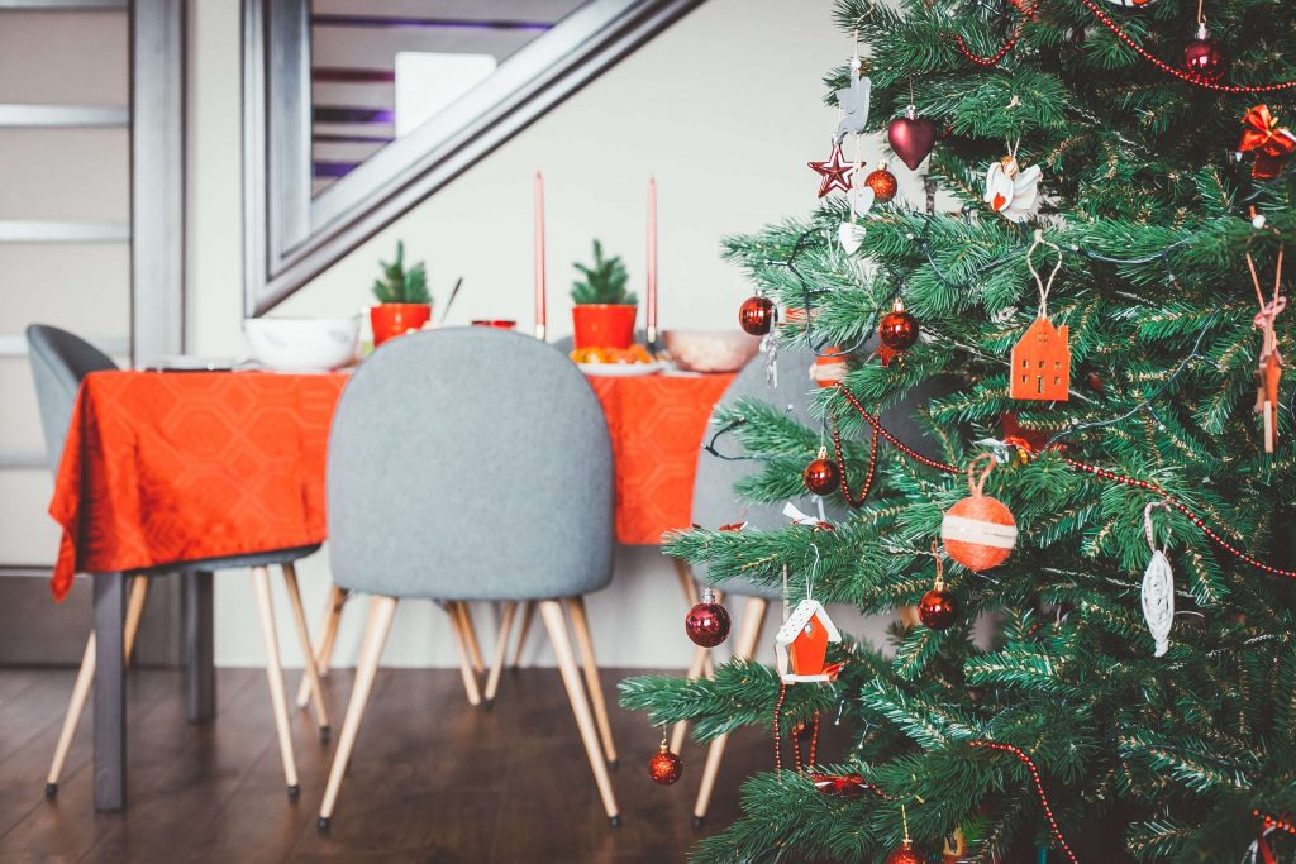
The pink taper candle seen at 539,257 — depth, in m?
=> 3.040 meters
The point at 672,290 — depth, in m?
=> 3.700 meters
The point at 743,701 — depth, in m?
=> 2.053 meters
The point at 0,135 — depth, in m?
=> 3.766 meters
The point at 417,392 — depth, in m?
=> 2.573 meters
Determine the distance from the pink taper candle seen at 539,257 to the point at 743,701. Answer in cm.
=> 120.3 centimeters
